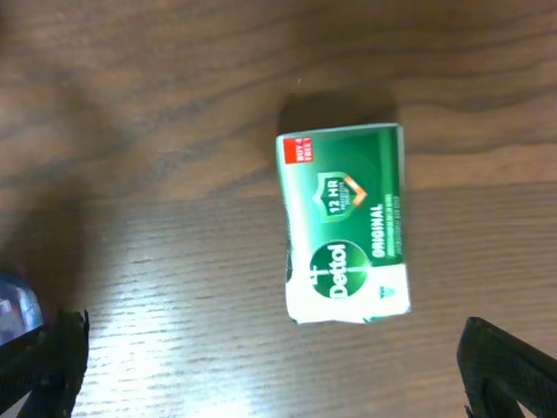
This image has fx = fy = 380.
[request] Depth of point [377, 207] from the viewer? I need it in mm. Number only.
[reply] 164
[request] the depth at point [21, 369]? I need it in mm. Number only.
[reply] 71
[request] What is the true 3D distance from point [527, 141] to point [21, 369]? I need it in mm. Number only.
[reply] 223
